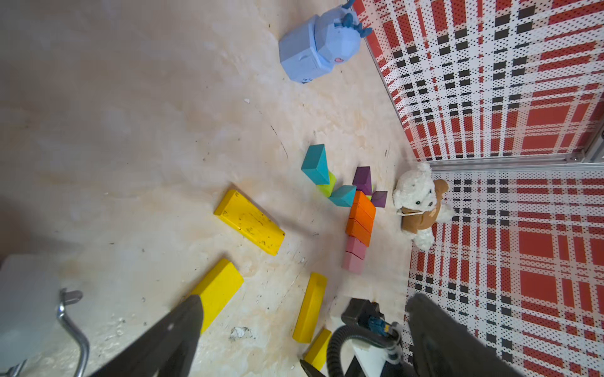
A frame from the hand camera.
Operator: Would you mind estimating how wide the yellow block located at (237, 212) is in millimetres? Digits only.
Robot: 31
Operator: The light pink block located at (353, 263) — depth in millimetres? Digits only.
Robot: 416
